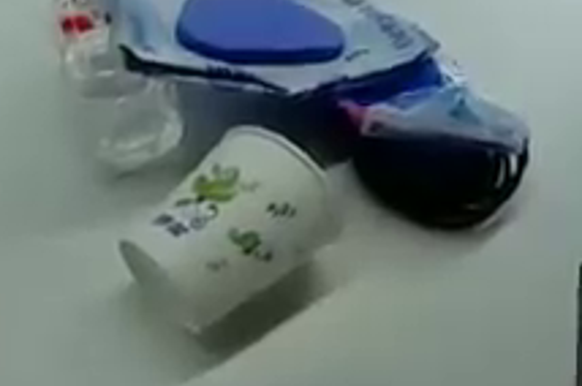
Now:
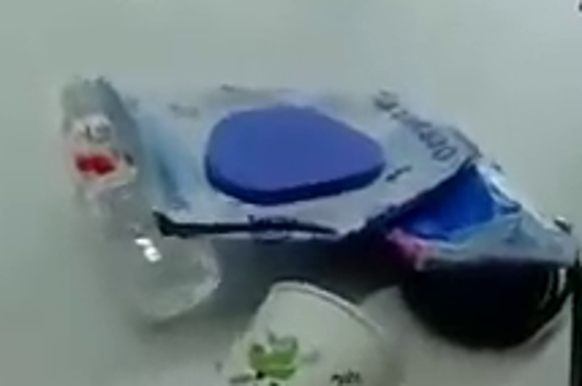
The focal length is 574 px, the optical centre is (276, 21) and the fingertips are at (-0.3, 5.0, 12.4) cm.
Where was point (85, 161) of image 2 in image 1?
[69, 22]
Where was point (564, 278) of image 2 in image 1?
[516, 169]
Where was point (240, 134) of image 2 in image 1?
[211, 6]
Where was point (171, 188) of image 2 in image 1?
[140, 37]
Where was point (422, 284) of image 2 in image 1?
[371, 151]
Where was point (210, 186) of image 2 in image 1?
[178, 43]
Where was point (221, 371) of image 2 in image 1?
[168, 197]
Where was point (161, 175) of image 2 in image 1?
[134, 26]
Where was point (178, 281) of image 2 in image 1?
[142, 130]
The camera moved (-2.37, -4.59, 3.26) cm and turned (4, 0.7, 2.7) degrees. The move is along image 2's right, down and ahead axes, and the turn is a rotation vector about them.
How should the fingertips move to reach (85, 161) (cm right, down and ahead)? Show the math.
Same point in image 1: (69, 22)
Lens distortion: too large to triangulate
Estimated depth ~ 29.0 cm
Right of the camera ~ -10.3 cm
Down from the camera ~ 7.6 cm
From the fingertips = (right, down, depth) - fingertips = (-10.3, 7.6, 29.0) - (-0.3, 5.0, 12.4) = (-10.0, 2.6, 16.6) cm
Between the fingers? no
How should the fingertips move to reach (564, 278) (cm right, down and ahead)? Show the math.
Same point in image 1: (516, 169)
Lens distortion: too large to triangulate
Estimated depth ~ 27.0 cm
Right of the camera ~ 16.2 cm
Down from the camera ~ 14.5 cm
From the fingertips = (right, down, depth) - fingertips = (16.2, 14.5, 27.0) - (-0.3, 5.0, 12.4) = (16.5, 9.5, 14.6) cm
Between the fingers? no
